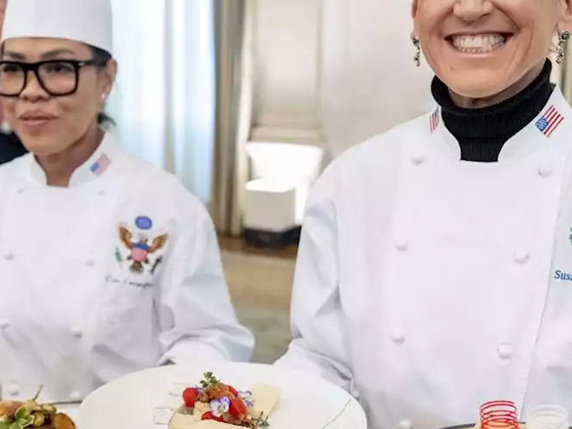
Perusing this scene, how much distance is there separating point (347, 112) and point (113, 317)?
4068 mm

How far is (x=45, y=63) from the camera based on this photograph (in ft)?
4.21

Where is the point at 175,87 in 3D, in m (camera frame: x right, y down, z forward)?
(-0.78, -0.90, 5.75)

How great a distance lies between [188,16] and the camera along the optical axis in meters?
5.62

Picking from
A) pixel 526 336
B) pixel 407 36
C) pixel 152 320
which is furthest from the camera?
pixel 407 36

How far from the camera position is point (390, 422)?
3.32 feet

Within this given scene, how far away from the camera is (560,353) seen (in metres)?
0.91

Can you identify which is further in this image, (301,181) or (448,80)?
(301,181)

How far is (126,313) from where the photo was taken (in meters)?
1.31

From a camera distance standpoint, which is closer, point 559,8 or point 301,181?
point 559,8

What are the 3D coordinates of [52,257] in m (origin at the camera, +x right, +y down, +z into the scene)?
(-0.39, 0.07, 1.34)

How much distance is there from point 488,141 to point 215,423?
0.46 m

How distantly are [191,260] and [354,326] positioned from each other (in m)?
0.38

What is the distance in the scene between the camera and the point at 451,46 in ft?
3.02

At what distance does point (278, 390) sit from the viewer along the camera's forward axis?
3.30 ft

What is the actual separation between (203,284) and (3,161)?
203cm

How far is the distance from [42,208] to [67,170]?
77 mm

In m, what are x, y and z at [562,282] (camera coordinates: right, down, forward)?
(0.31, 0.08, 0.92)

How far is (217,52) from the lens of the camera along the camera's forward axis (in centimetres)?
546

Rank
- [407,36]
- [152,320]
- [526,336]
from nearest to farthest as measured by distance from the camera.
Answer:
[526,336] → [152,320] → [407,36]

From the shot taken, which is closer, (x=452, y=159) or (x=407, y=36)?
(x=452, y=159)

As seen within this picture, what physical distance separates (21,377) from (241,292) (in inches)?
124

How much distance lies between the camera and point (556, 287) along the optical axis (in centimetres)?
93
